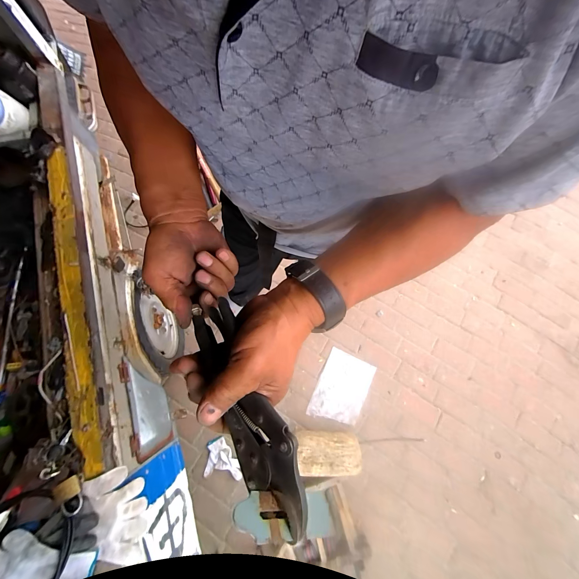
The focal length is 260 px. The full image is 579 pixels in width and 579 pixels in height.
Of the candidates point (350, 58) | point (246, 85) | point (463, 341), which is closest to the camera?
point (350, 58)

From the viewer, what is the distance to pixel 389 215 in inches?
10.56

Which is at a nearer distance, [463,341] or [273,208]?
[273,208]

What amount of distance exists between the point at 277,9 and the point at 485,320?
1550 millimetres

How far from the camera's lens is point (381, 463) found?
1.041 m

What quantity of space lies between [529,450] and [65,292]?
1.761 m

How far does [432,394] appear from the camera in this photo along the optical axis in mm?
1163

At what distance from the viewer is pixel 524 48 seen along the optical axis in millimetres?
112

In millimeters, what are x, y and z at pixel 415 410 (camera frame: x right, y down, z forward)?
(560, 539, 1141)

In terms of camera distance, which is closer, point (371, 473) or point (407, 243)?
point (407, 243)

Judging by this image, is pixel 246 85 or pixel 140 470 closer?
pixel 246 85

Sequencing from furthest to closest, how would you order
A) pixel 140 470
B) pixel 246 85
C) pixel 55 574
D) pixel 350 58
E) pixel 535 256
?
1. pixel 535 256
2. pixel 140 470
3. pixel 55 574
4. pixel 246 85
5. pixel 350 58

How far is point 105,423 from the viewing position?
1.748ft

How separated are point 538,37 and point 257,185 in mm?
216

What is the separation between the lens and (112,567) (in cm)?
45.5

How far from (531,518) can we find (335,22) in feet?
5.399

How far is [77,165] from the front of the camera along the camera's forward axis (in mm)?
726

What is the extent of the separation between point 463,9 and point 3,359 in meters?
1.117

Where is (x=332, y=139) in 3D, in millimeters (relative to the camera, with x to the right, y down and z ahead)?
(29, -99, 169)

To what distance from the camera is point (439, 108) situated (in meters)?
0.131

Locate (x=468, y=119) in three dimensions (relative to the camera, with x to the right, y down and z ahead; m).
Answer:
(0.094, -0.089, 0.135)

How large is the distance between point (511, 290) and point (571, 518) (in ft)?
3.139

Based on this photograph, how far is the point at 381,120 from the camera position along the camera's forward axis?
14.2 centimetres
